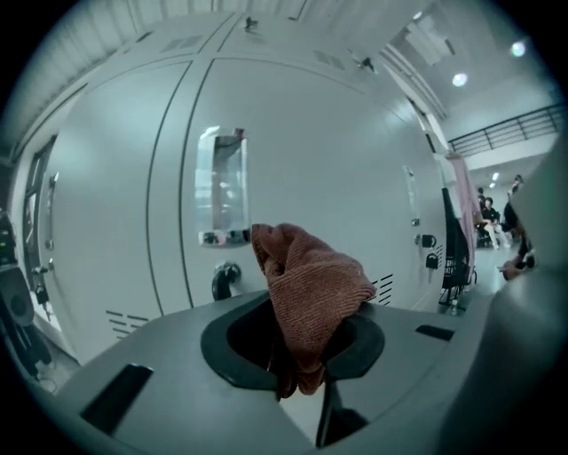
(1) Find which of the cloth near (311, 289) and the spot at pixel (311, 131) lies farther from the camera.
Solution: The spot at pixel (311, 131)
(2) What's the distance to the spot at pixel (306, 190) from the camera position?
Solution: 12 cm
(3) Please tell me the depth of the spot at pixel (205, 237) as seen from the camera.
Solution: 9 cm
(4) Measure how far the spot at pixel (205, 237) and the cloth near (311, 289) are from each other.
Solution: 8 cm
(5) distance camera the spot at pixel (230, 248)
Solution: 10 cm
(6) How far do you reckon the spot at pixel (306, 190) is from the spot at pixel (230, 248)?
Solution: 8 cm
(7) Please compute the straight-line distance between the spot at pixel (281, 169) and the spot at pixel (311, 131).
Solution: 6 cm
